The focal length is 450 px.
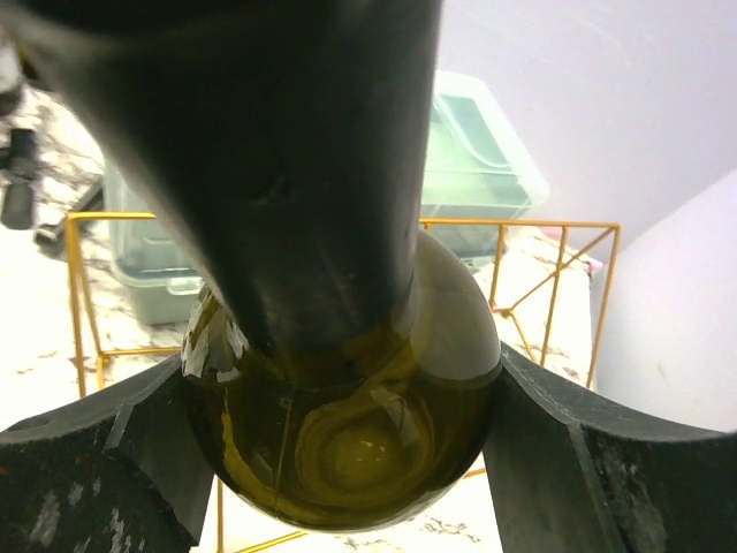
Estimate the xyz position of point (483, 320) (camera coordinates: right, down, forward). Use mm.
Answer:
(27, 10, 109)

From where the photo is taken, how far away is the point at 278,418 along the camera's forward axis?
9.3cm

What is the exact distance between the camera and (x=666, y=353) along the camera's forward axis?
61.1cm

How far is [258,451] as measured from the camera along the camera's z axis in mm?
95

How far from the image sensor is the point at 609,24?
0.55m

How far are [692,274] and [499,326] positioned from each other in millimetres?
282

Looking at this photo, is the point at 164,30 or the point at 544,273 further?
the point at 544,273

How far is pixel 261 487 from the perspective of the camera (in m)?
0.10

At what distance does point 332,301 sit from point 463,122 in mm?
451

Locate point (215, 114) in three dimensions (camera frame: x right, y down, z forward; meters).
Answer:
(-0.015, -0.016, 0.043)

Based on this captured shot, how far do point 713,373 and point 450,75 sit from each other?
0.47 metres

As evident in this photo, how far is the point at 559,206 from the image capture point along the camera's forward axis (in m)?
0.76

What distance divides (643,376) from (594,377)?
70 mm

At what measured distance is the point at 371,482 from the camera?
0.10 m

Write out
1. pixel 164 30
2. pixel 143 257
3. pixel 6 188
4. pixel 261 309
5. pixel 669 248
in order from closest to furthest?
pixel 164 30, pixel 261 309, pixel 143 257, pixel 6 188, pixel 669 248

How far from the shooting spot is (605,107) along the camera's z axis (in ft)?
2.05

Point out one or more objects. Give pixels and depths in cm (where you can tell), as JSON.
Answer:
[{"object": "rack", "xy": [553, 278]}, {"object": "bottle", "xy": [346, 425], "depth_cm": 9.3}]

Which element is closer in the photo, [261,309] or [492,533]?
[261,309]
